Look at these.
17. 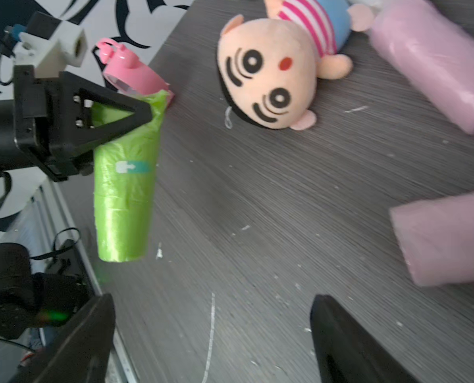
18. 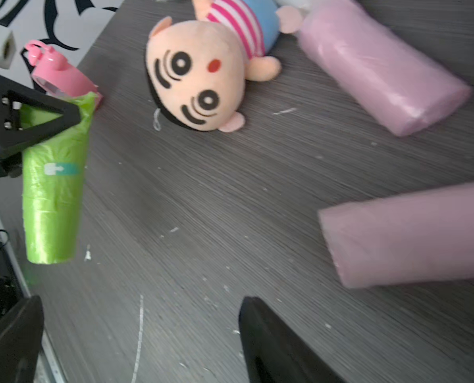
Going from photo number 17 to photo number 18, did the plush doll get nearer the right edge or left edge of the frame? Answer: left edge
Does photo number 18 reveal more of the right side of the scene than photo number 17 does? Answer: yes
